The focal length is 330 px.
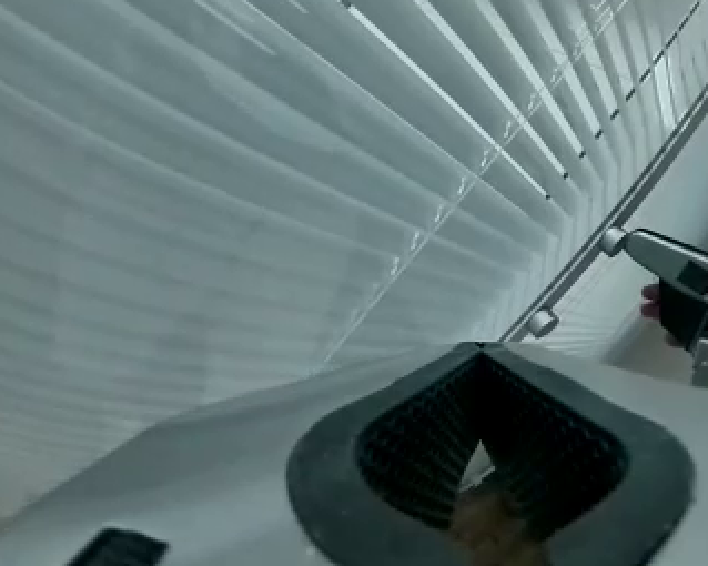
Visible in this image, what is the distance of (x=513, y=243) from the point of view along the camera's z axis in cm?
26.1

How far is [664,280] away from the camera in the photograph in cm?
19.6

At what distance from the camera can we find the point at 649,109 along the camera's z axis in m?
0.185

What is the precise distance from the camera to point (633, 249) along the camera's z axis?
214mm

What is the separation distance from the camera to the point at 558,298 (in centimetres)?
30.2

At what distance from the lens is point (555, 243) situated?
275 millimetres

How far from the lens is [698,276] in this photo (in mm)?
170

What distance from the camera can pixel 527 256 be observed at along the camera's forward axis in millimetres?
281

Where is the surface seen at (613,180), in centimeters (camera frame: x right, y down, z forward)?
(23.3, -8.4, 23.4)

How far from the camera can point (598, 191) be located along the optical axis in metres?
0.241
